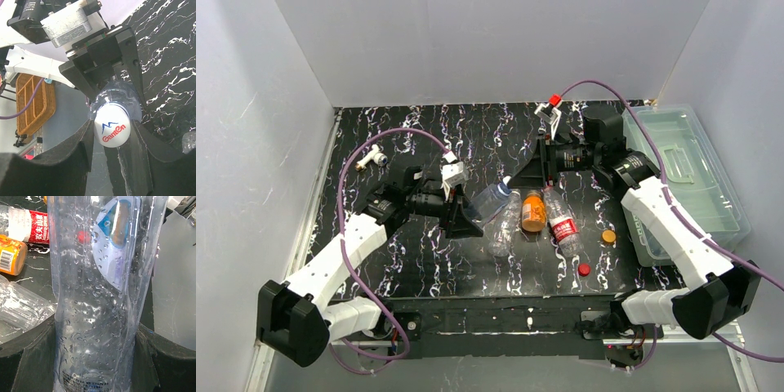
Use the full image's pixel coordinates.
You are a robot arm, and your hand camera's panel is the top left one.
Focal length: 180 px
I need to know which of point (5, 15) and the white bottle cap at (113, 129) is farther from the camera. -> point (5, 15)
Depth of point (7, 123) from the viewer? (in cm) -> approx. 247.5 cm
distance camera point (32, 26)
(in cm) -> approx. 27.8 cm
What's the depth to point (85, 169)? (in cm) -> approx. 8.6 cm
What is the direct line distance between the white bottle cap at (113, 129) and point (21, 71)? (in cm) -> approx. 43.8 cm
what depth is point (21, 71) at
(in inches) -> approx. 19.9 in
